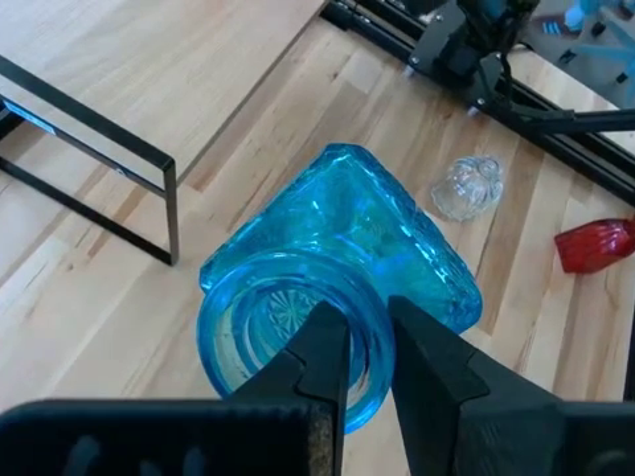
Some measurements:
Relative to the camera, pixel [208, 130] sits at a depth of 0.32 meters.
From the look of it, pixel [512, 68] is 0.66 meters from the camera.
When pixel [372, 339] and pixel [388, 25] are compared by camera distance, the farther is pixel [388, 25].
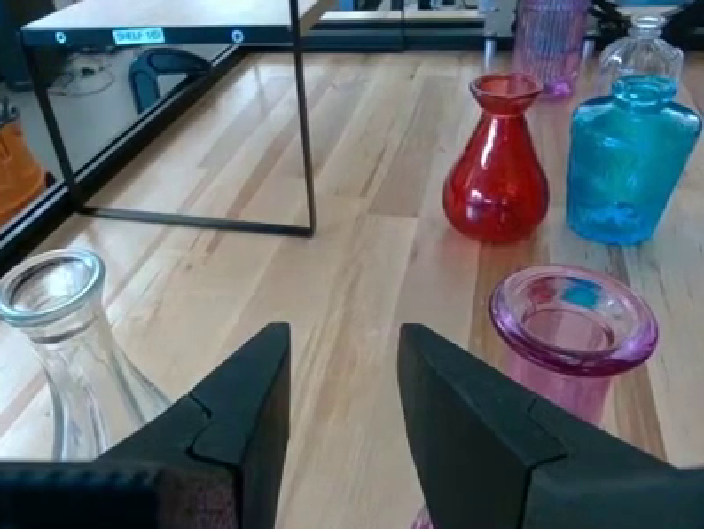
Relative to the camera, pixel [112, 93] sits at a depth of 3.11 meters.
From the look of it, pixel [529, 276] is 0.14 meters from the camera.
When pixel [357, 481] and pixel [176, 102] are compared by camera distance, the farther is pixel [176, 102].
